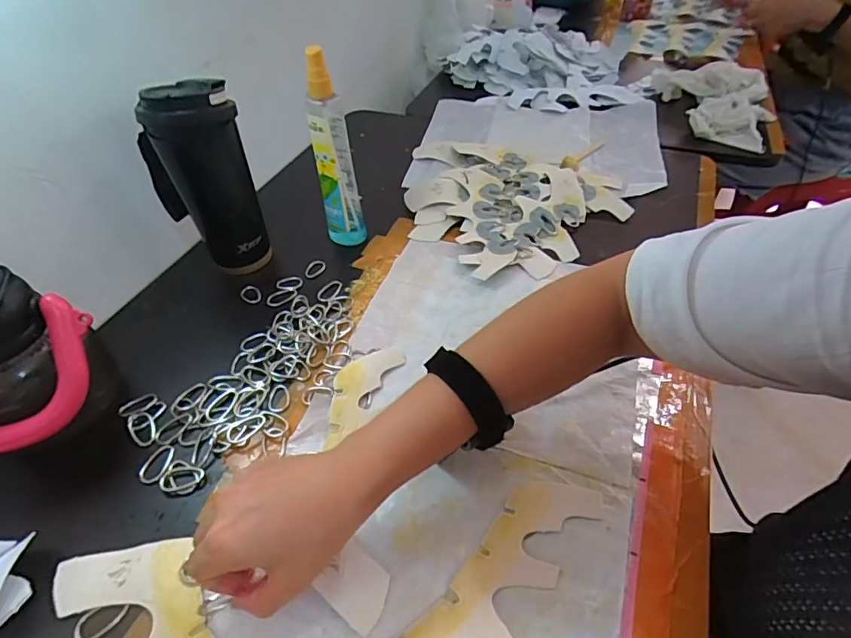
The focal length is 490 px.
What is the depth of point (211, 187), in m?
0.487
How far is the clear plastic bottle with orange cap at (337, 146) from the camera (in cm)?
53.8
